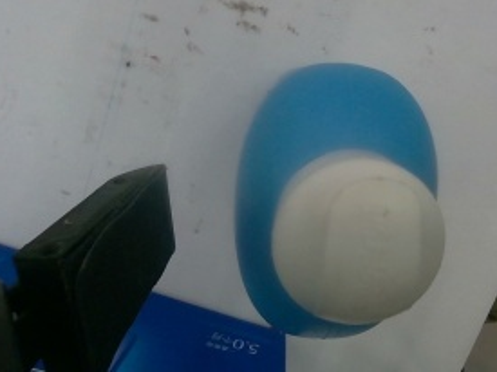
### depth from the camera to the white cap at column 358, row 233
Approx. 2.6 in.

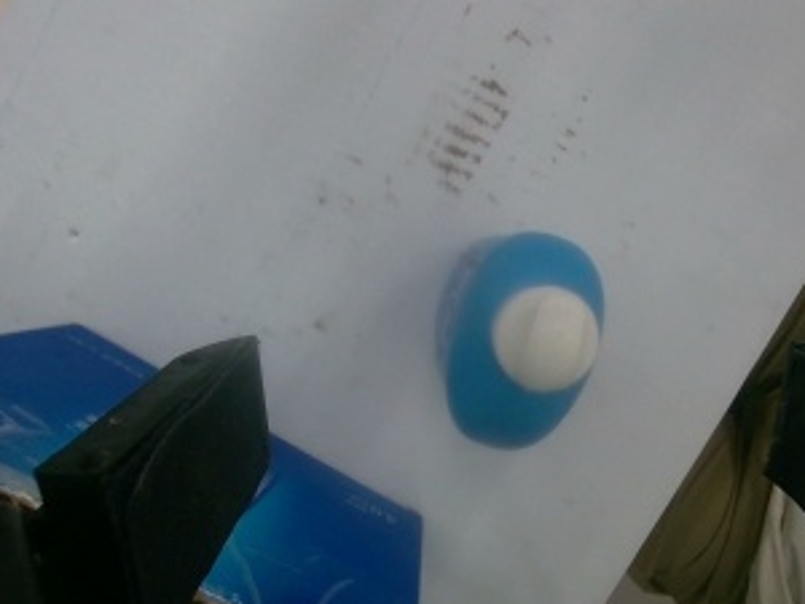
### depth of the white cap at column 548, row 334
Approx. 6.9 in.

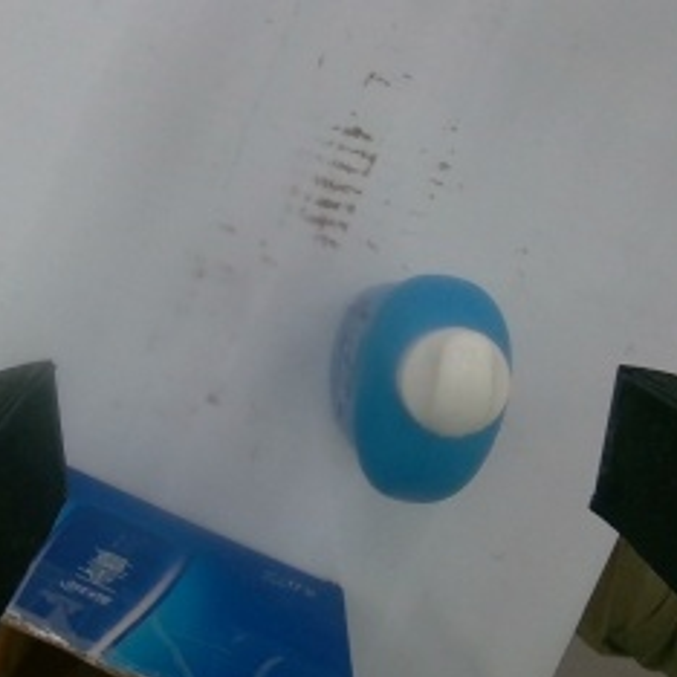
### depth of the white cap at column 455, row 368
Approx. 7.2 in.

